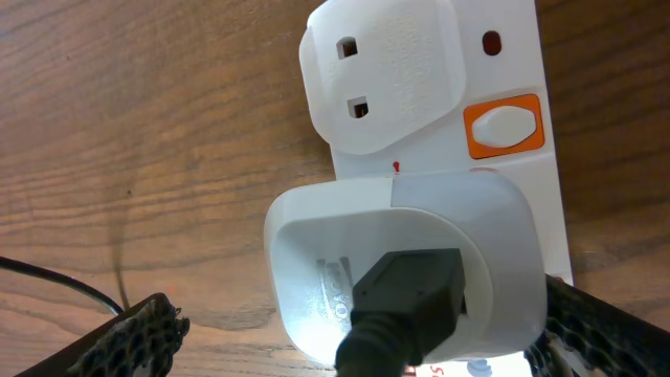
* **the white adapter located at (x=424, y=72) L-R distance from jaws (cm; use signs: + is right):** 2.6
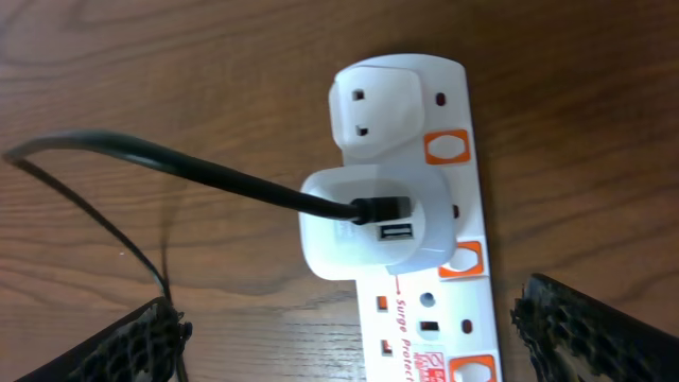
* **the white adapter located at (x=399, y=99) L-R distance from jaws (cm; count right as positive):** 3.0
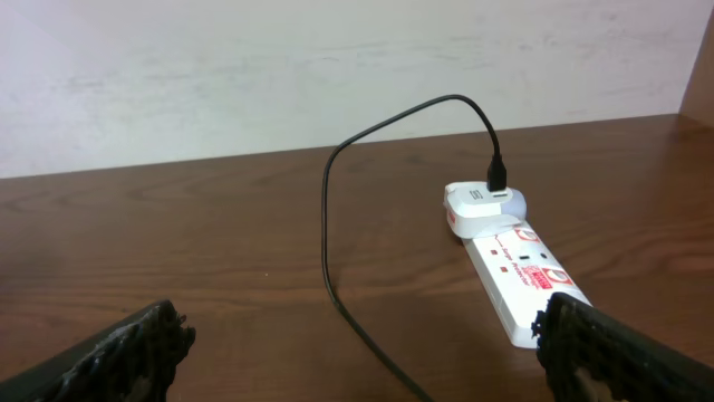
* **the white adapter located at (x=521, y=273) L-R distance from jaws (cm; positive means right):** 13.5
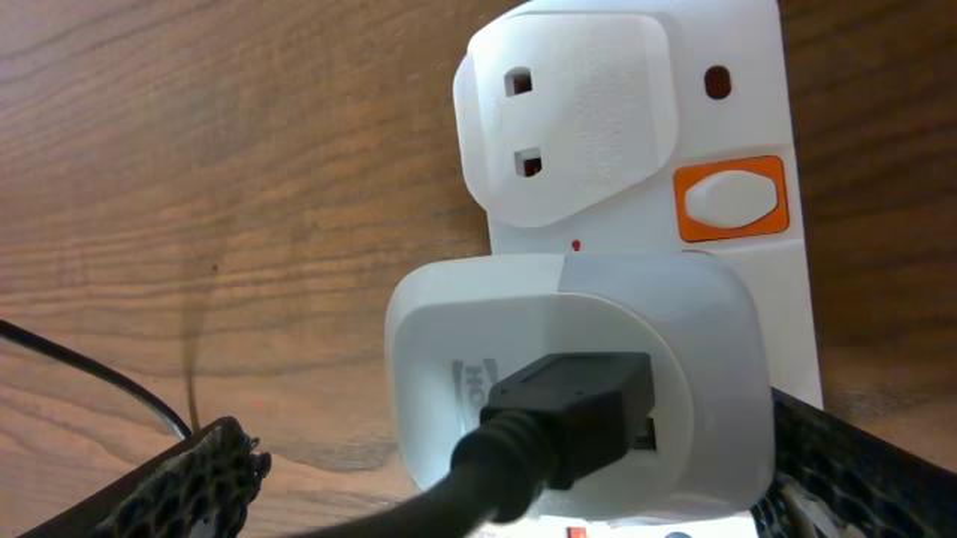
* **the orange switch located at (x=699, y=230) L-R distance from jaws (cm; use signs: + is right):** 4.5
